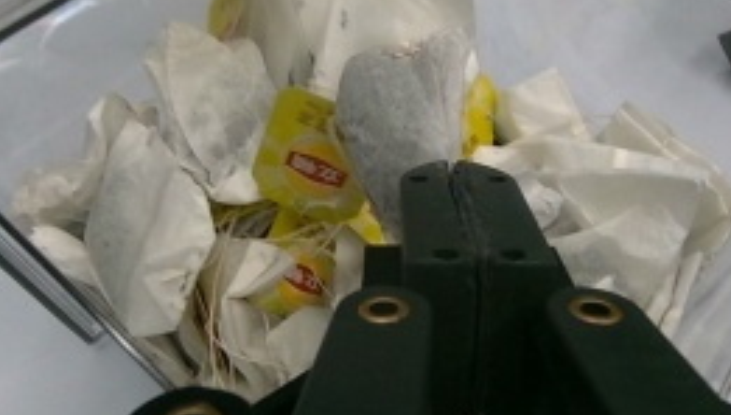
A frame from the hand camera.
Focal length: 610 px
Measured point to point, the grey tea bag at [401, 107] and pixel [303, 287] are 2.1 inches apart.
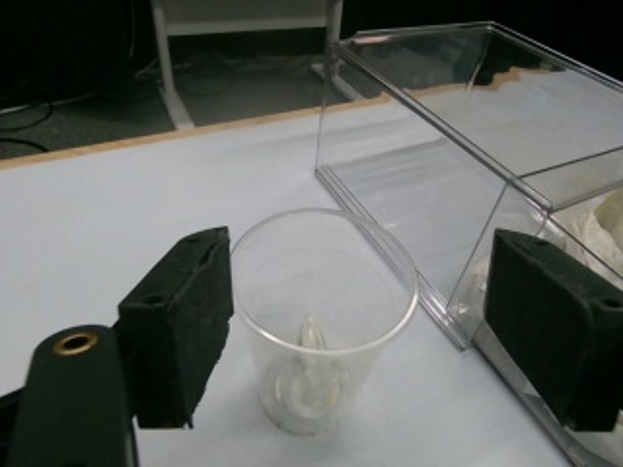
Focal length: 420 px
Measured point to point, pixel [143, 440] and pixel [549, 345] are 7.4 inches apart.
